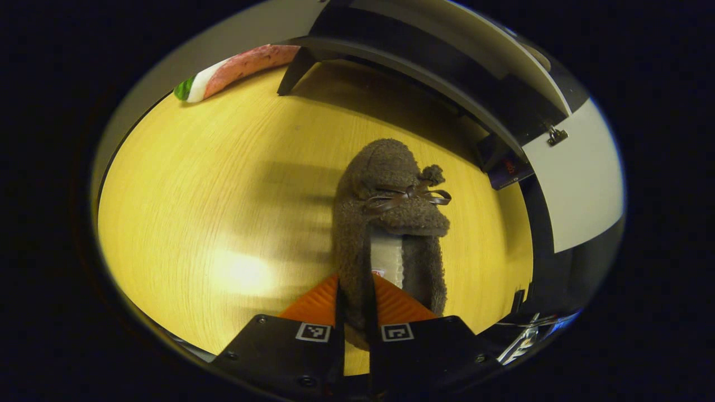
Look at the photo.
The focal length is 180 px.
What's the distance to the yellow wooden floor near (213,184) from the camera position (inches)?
6.2 in
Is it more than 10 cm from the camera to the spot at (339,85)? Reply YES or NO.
YES
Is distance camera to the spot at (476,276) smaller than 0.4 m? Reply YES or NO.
YES
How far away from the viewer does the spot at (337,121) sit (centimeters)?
25.2 cm
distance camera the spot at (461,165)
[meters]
0.341 m
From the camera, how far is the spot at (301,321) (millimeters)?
74 mm
